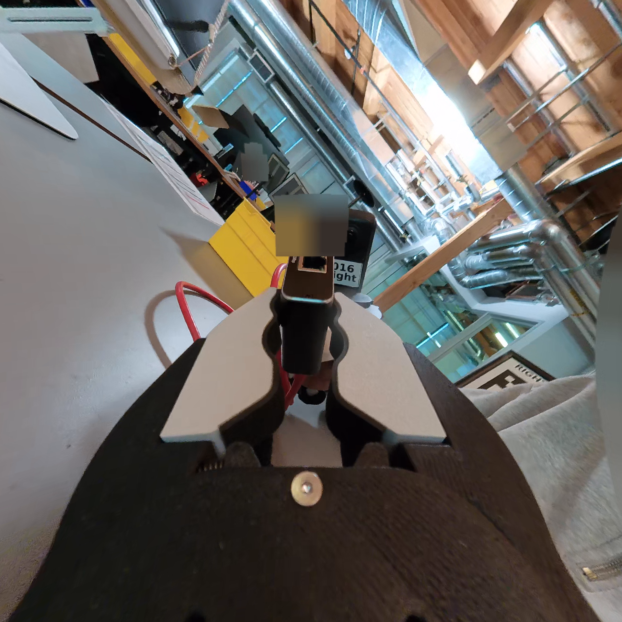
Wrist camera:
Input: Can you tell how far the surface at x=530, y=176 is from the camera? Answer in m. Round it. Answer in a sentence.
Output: Along the camera's viewing axis, the surface at x=530, y=176 is 2.8 m out.
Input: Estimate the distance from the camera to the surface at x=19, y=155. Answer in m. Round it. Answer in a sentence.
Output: Measured from the camera, the surface at x=19, y=155 is 0.2 m away.
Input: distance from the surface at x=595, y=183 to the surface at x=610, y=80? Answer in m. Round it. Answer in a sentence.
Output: The 3D distance between the surface at x=595, y=183 and the surface at x=610, y=80 comes to 0.9 m.
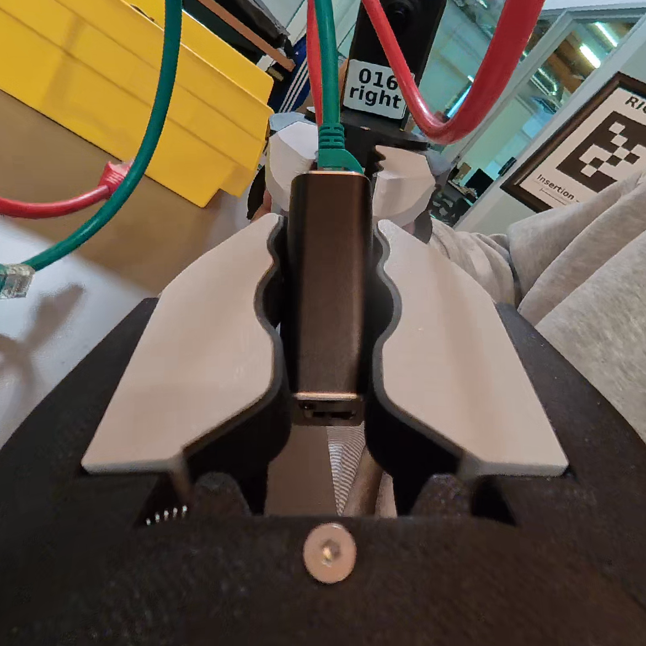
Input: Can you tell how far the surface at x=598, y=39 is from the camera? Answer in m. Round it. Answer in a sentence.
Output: Along the camera's viewing axis, the surface at x=598, y=39 is 3.3 m out.
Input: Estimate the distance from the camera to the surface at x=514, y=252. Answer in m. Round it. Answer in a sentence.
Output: Measured from the camera, the surface at x=514, y=252 is 0.4 m away.
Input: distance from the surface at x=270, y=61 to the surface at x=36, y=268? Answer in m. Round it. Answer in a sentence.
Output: The 3D distance between the surface at x=270, y=61 and the surface at x=36, y=268 comes to 1.8 m.
